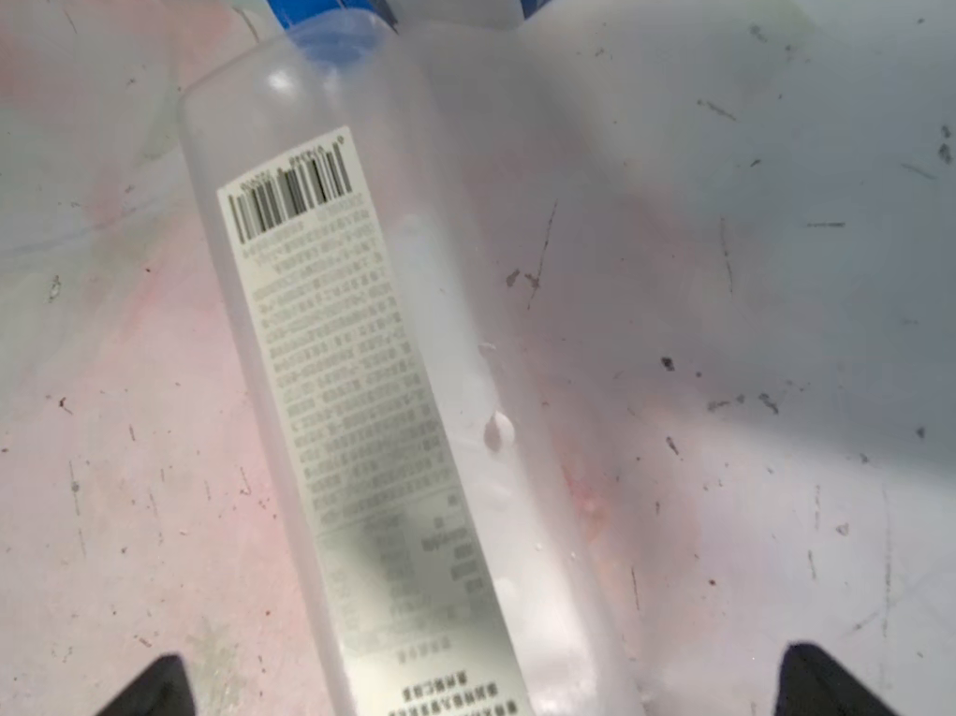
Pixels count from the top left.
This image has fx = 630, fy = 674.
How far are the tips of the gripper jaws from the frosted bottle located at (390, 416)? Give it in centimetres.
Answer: ~4.7 cm
